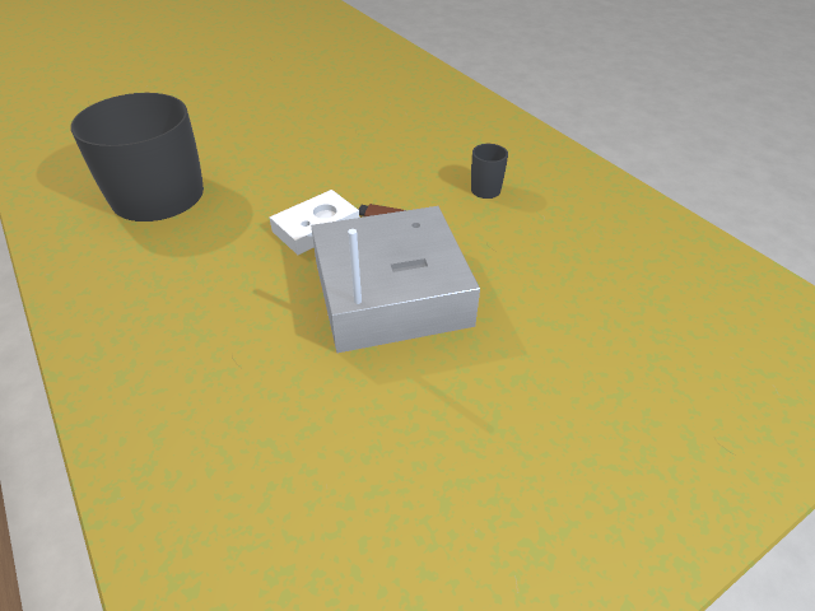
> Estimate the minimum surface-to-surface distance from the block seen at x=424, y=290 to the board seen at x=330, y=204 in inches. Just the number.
0.8
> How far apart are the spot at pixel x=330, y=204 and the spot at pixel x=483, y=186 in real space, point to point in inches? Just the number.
6.1
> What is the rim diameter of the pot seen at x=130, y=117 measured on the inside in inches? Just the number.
3.9
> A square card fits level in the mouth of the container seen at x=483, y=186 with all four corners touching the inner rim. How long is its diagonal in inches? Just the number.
1.2
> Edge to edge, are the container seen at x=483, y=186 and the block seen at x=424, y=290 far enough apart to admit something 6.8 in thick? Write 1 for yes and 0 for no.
0
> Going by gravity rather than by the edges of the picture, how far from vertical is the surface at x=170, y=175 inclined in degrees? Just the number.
3
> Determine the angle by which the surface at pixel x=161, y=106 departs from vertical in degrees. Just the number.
1
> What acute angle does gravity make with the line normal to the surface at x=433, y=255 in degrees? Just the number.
0
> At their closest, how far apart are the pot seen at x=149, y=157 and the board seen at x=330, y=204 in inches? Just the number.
3.7
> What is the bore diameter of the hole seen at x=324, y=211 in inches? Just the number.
0.9
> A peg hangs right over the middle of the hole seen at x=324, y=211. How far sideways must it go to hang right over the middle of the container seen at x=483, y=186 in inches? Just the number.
6.8
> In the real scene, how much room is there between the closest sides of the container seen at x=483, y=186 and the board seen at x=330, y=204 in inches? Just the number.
4.9
